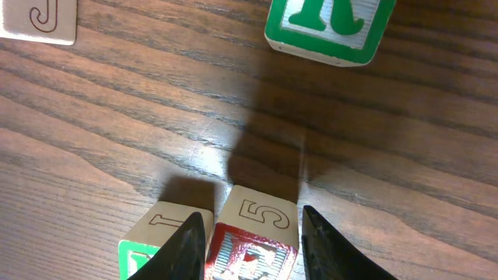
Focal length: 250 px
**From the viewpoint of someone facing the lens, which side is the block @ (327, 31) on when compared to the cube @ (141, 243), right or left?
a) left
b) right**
a

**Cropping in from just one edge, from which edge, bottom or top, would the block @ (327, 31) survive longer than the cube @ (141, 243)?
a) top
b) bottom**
b

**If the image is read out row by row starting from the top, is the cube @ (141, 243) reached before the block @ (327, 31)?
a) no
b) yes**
a

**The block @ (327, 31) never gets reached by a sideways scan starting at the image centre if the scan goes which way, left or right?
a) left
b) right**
a

